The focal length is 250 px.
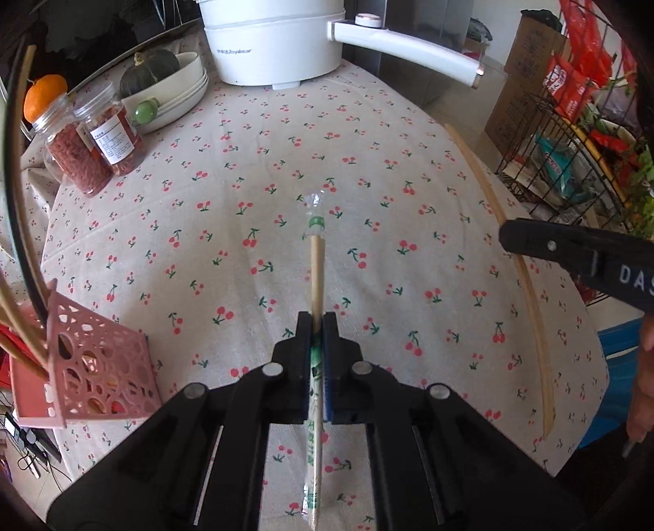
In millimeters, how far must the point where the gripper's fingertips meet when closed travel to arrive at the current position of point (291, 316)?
43

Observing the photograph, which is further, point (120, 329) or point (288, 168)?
point (288, 168)

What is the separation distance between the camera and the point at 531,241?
0.098 m

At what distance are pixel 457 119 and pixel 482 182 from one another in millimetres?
971

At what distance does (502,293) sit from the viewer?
0.549ft

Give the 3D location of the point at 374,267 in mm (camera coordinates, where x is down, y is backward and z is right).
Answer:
(8, -185, 44)

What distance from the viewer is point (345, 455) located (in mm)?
124

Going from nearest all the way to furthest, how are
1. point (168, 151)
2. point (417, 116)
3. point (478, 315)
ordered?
point (478, 315) < point (168, 151) < point (417, 116)

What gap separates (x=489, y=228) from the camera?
0.647ft

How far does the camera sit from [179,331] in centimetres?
16.4

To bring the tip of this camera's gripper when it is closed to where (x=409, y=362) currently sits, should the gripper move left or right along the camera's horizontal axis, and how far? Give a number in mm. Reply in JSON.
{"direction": "right", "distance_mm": 64}

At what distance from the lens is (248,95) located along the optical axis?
1.010 feet

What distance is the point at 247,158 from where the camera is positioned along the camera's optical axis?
243mm

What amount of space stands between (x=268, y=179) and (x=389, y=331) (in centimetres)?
17.1

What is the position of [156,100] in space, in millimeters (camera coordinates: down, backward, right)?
(-201, -228, -205)

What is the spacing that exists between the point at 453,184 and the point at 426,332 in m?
0.156

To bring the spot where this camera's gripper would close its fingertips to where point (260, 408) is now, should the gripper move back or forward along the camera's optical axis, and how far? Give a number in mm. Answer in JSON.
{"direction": "back", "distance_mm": 70}

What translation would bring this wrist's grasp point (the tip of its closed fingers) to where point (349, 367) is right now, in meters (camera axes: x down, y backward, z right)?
(0.003, 0.052, 0.011)

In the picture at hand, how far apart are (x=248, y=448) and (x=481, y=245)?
226mm

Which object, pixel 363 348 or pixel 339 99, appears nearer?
pixel 363 348

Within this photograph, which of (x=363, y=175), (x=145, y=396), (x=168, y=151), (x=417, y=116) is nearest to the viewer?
(x=145, y=396)

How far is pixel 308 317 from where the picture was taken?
4.53 inches

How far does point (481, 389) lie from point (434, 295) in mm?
84

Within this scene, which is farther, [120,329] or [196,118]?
[196,118]

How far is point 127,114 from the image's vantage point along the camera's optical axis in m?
0.201

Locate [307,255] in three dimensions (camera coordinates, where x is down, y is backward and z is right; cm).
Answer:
(-0.1, -19.1, -0.6)

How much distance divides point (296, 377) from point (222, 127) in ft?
0.991
